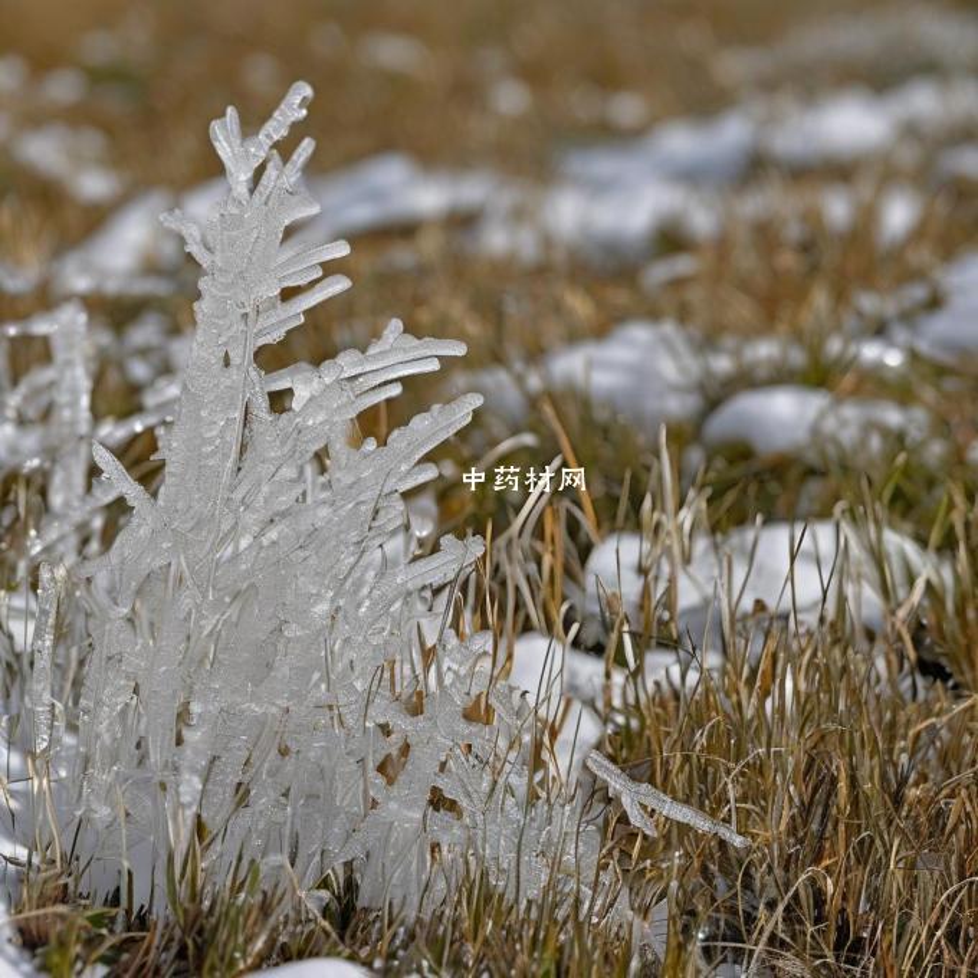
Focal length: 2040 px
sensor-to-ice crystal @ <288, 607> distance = 493 mm.
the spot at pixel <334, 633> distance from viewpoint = 497 mm.
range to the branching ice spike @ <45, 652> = 498 mm.
